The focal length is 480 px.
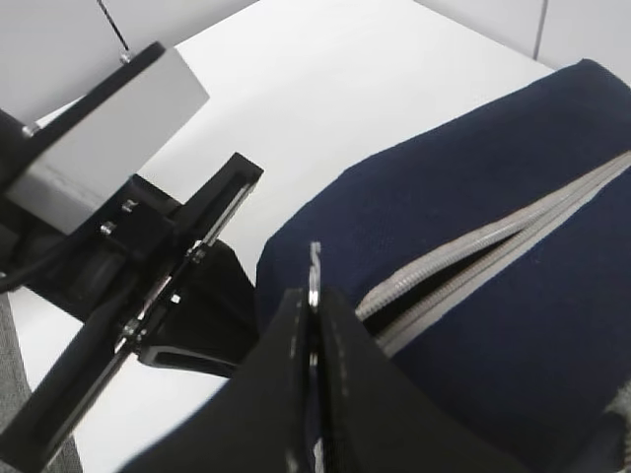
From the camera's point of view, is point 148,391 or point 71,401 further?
point 148,391

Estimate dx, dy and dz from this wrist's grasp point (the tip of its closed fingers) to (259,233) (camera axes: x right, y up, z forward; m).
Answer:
(-0.059, 0.010, 0.378)

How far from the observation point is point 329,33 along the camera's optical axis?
697 millimetres

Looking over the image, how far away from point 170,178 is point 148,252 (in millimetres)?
418

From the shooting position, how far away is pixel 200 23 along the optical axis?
815mm

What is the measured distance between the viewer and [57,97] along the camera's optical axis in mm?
748

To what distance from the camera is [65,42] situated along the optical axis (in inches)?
28.09

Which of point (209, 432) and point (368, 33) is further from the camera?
point (368, 33)

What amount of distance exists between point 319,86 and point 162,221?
47.4 cm

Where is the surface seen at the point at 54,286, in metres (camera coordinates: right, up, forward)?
(-0.100, -0.026, 0.185)

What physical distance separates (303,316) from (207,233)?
0.387 feet

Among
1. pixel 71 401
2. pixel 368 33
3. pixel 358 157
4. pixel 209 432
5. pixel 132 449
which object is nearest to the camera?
pixel 209 432

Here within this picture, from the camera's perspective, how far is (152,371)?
0.430m

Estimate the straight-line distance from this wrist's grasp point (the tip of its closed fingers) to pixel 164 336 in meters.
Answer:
0.097

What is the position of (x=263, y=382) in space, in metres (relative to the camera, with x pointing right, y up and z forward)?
(-0.009, -0.026, 0.077)

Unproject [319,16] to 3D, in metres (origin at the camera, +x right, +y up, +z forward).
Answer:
(0.003, 0.305, 0.733)

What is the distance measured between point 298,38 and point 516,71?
0.310 meters

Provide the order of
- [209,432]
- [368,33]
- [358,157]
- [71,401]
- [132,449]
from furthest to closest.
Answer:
[368,33], [358,157], [132,449], [71,401], [209,432]

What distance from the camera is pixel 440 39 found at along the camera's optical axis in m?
0.630

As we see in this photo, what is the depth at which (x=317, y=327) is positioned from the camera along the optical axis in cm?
9.9

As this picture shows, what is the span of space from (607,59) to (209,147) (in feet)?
1.472

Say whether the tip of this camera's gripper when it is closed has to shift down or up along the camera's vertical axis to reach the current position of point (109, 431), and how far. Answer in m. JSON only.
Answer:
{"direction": "down", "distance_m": 0.151}

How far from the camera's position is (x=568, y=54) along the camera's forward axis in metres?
0.536

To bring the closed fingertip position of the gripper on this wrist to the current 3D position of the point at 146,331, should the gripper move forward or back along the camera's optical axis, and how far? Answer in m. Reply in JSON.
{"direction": "forward", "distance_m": 0.071}

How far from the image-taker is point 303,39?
70.3 centimetres

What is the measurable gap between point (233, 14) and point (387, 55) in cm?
31.0

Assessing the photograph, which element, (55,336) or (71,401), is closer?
(71,401)
